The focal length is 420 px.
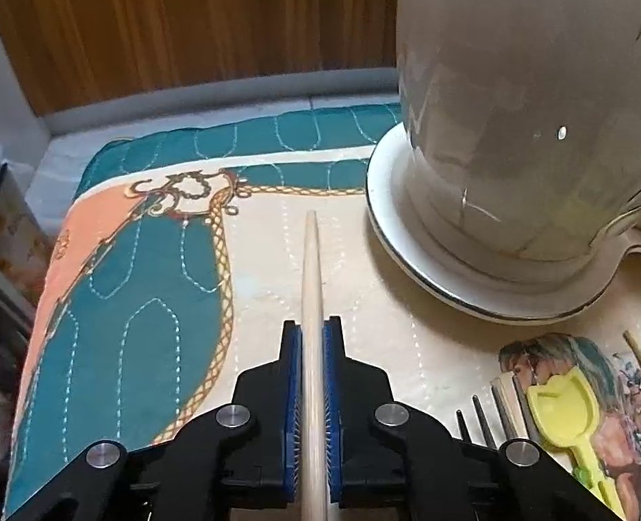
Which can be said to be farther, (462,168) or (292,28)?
(292,28)

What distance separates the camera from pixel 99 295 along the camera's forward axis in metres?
0.140

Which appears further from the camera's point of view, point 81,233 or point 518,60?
point 81,233

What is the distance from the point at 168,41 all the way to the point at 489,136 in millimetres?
994

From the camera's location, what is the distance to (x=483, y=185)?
95 mm

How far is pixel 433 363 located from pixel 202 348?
7.5 cm

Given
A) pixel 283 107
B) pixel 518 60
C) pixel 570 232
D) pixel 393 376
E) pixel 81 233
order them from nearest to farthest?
pixel 518 60
pixel 570 232
pixel 393 376
pixel 81 233
pixel 283 107

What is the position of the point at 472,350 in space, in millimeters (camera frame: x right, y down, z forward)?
(51, 30, 133)

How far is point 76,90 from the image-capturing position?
2.969ft

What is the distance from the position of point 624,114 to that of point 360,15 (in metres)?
0.987

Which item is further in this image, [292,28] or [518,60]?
[292,28]

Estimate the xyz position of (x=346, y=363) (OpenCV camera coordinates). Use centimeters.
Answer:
(0.6, 2.4, 9.8)

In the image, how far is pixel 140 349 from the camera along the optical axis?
5.08 inches

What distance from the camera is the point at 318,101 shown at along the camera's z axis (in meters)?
1.068

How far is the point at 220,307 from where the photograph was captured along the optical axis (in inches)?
5.48

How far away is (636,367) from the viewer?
123 millimetres

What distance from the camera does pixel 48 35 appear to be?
754mm

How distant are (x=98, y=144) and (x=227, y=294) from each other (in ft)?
3.514

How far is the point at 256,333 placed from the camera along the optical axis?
0.443 feet

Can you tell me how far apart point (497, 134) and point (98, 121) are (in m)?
1.181

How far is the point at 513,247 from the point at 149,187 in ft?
0.474

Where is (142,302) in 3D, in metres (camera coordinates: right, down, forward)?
(-0.062, 0.016, 0.138)

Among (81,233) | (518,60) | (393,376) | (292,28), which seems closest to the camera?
(518,60)
